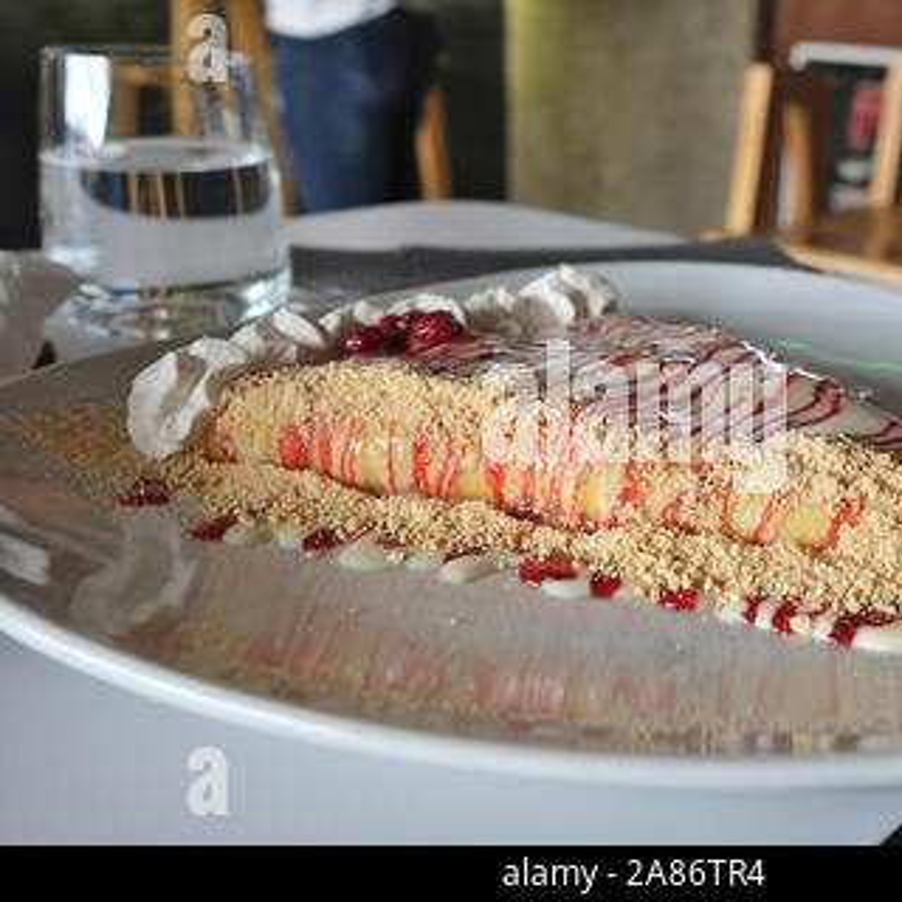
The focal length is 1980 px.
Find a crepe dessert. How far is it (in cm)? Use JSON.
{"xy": [610, 463], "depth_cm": 46.6}
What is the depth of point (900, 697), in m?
0.397
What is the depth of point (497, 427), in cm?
47.6
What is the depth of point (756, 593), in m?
0.430
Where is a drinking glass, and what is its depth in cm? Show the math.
Position in the image: (159, 190)
Edge pixels: (102, 49), (212, 328)
Size in the image = √((212 − 102)² + (328 − 49)²) = 300 px
Actual size ≈ 8.9 cm
Distance from the camera = focal length × actual size ÷ size in the image = 1980 × 8.9 ÷ 300 = 58.7 cm
